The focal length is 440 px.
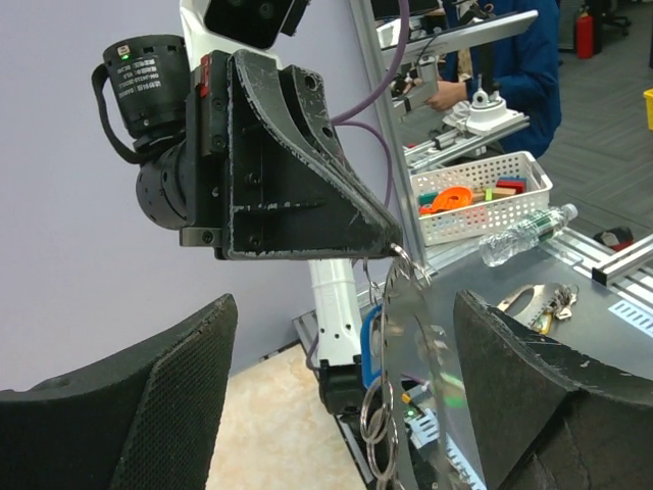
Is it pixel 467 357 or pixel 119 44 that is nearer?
pixel 467 357

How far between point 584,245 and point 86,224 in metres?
0.89

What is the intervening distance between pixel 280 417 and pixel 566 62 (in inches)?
187.82

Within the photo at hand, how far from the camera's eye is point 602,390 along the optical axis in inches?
2.50

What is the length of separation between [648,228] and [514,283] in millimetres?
1616

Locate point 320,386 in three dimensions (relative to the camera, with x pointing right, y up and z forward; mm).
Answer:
(-7, -184, 575)

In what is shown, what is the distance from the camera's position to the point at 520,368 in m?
0.09

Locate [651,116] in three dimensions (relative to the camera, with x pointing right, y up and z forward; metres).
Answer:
(1.994, 0.786, 2.585)

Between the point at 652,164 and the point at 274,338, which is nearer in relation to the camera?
the point at 274,338

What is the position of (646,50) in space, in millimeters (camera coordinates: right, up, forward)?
(2932, 1782, 3860)

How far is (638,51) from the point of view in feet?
12.80

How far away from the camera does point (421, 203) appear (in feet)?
3.68

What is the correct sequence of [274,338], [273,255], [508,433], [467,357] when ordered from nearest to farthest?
[508,433]
[467,357]
[273,255]
[274,338]

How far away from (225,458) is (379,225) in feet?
2.14

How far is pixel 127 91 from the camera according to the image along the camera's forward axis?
269mm

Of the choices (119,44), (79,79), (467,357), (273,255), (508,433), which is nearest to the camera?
(508,433)

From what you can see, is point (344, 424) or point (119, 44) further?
point (344, 424)

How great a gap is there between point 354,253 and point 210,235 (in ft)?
0.26

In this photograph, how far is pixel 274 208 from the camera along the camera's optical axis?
7.89 inches

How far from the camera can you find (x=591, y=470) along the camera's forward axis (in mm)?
63

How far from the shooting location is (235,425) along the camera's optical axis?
743mm

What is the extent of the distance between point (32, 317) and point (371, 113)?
0.67 meters

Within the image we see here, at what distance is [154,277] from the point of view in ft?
2.56
